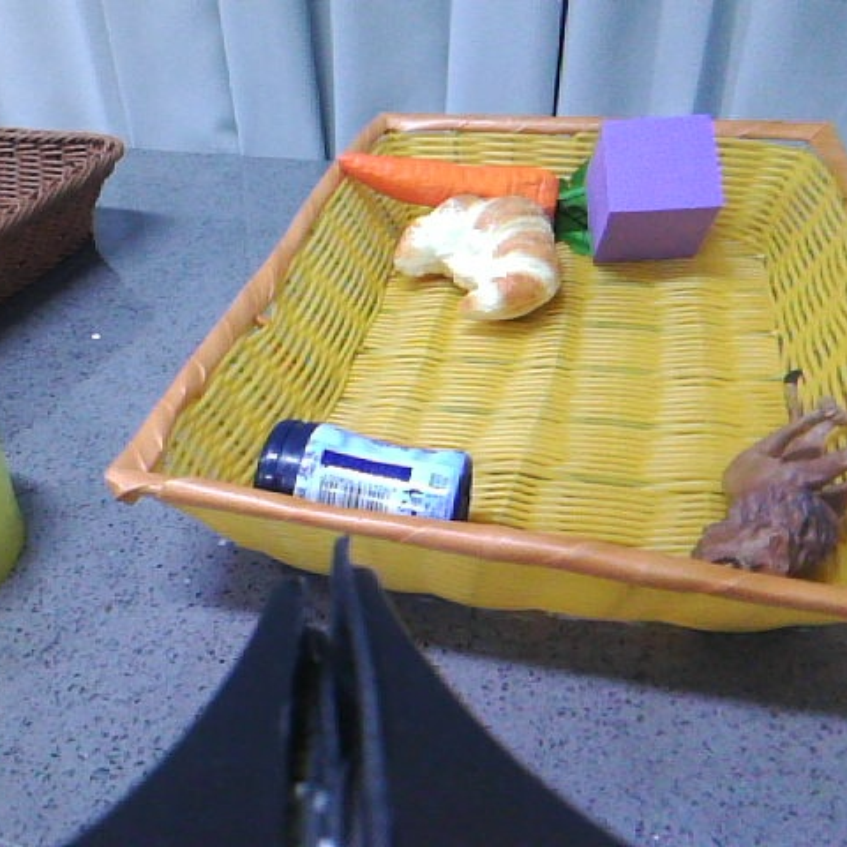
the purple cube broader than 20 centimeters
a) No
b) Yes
a) No

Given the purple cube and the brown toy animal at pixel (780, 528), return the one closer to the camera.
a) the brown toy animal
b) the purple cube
a) the brown toy animal

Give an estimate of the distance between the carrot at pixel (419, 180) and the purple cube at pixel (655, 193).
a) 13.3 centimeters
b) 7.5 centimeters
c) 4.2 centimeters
a) 13.3 centimeters

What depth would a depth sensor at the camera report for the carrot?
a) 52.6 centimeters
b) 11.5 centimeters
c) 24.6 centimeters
a) 52.6 centimeters

